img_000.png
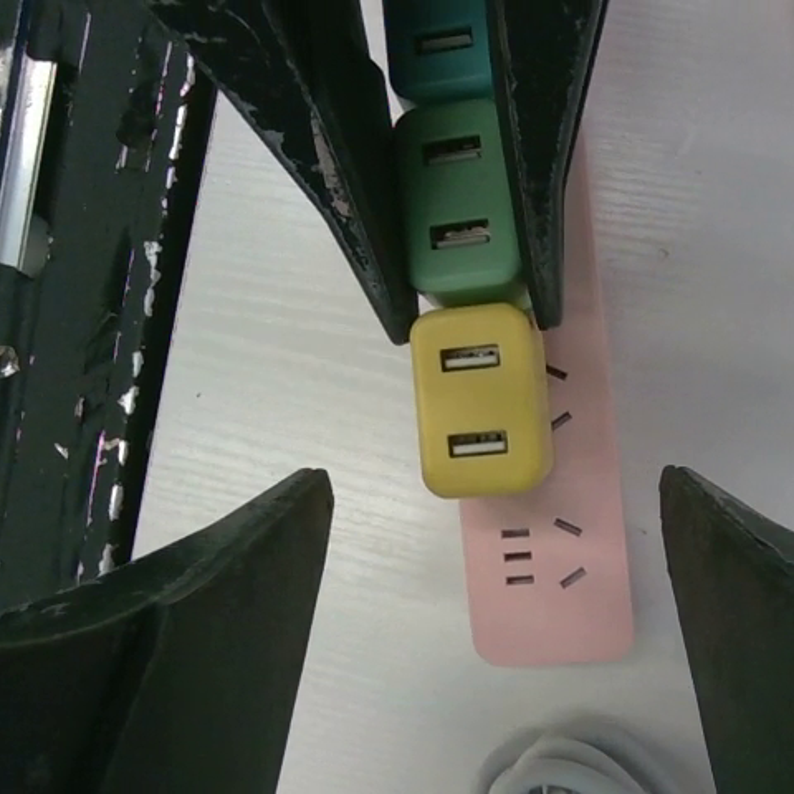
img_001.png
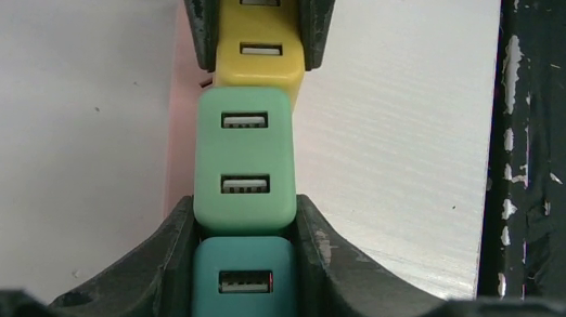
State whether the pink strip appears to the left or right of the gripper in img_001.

Left

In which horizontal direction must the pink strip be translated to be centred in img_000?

Left

